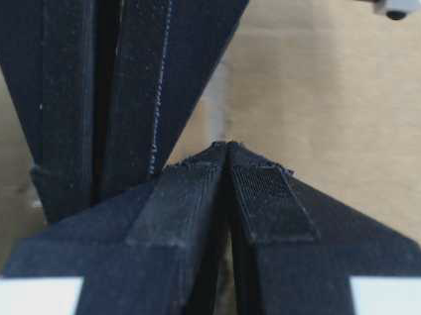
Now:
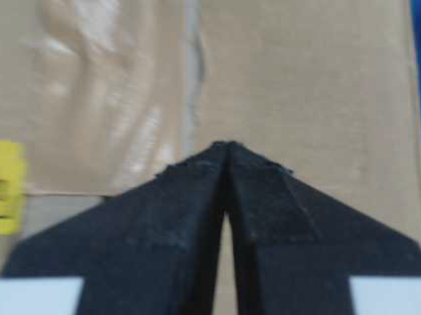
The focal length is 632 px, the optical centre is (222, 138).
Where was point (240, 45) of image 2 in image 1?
[283, 145]
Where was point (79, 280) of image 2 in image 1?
on the gripper
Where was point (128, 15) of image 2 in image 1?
hidden
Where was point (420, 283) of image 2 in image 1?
on the gripper
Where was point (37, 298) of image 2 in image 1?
on the gripper
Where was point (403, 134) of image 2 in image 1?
out of view
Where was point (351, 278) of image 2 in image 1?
on the gripper
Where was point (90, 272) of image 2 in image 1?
on the gripper
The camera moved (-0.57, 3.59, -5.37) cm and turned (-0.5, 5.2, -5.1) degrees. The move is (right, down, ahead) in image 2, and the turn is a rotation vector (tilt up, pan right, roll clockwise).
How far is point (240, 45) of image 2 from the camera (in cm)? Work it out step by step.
Same point in image 1: (283, 145)
Lens distortion: small
Without the rotation = (283, 145) rotated by (0.5, -5.2, 5.1) degrees = (225, 142)
Disparity in y = 142 - 45 = 97 px
Pixels from centre = 142 - 138 = 4 px
Depth = (focal length · move down - pixels from centre · move ahead) / disparity = (632 · 3.59 - 4 · (-5.37)) / 97 = (2268.88 - (-21.48)) / 97 = 2290.36 / 97 = 23.6 cm
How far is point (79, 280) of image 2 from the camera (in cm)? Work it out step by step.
Same point in image 1: it moves with the camera, so can't triangulate
Estimated depth ≈ 6.8 cm
